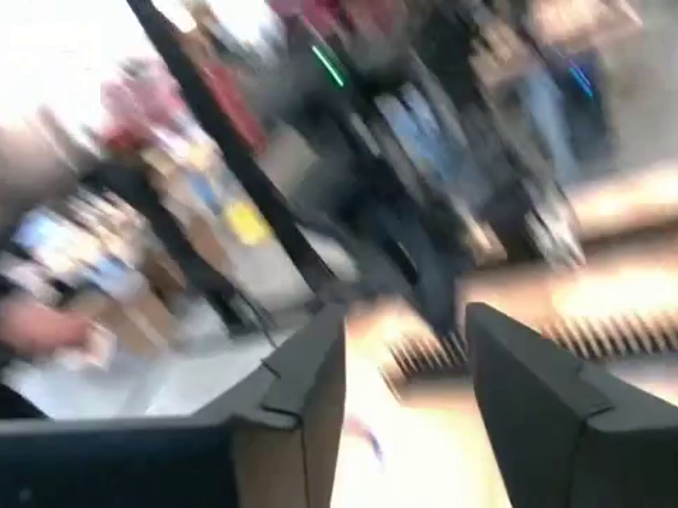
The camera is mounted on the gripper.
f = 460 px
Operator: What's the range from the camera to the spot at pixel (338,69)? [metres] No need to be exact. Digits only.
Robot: 0.28
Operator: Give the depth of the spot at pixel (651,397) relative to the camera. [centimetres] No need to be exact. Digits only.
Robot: 6
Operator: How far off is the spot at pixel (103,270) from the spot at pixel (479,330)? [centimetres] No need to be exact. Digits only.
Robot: 353
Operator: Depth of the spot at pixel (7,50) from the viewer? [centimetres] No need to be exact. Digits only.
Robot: 329
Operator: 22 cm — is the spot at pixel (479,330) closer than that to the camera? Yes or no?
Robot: yes
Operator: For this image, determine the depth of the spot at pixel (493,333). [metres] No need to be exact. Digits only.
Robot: 0.09
